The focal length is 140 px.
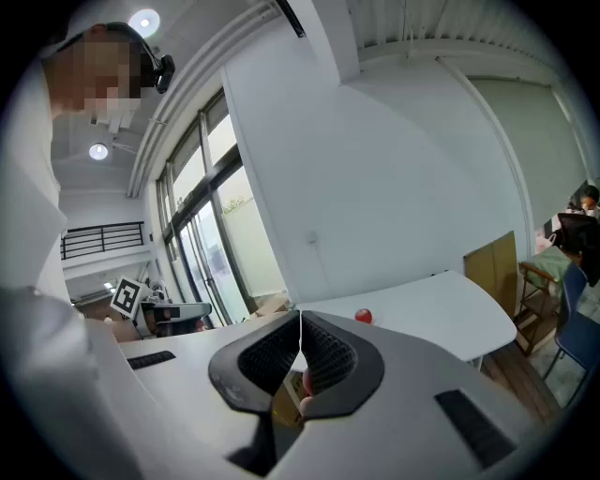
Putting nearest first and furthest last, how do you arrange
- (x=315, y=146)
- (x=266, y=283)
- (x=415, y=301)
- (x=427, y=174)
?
(x=415, y=301) < (x=427, y=174) < (x=315, y=146) < (x=266, y=283)

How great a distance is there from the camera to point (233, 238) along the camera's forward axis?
1796 mm

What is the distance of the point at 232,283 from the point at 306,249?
54.99 inches

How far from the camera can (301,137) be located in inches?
39.85

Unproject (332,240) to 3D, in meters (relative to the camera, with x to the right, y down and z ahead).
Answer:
(0.219, -0.002, 1.019)

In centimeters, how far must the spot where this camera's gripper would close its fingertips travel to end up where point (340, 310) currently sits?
79.9

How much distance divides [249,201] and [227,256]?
0.799 meters

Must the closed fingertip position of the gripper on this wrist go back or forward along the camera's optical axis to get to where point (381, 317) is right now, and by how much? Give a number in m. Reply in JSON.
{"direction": "forward", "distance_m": 0.462}

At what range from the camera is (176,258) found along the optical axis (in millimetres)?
2593

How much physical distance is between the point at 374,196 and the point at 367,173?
0.545 ft

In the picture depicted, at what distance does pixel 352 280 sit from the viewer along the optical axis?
0.994 metres

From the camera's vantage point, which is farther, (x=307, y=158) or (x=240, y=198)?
(x=240, y=198)

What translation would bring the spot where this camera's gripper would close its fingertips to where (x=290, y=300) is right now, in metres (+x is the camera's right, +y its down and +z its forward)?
(-0.099, 0.467, 1.072)

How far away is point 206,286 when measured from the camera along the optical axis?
2.097 meters

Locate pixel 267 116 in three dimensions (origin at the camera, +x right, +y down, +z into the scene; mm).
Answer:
(-336, -1207, 1101)

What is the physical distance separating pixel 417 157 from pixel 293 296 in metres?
1.424

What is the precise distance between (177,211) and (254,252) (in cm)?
207.2

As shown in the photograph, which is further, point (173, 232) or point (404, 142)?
point (173, 232)

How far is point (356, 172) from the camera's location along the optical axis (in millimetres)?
900

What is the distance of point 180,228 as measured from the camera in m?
2.344

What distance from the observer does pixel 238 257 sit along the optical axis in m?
1.799

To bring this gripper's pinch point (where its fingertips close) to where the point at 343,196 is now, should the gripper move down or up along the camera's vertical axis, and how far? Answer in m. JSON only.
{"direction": "up", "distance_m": 0.366}

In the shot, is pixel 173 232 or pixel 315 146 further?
pixel 173 232

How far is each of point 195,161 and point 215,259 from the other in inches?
75.51

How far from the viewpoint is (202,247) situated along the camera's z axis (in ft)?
6.816

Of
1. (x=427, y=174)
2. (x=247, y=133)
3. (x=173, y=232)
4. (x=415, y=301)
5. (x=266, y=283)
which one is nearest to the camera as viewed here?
(x=415, y=301)

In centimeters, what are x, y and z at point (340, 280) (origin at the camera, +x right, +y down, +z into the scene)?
(28.9, 30.0, 102.5)
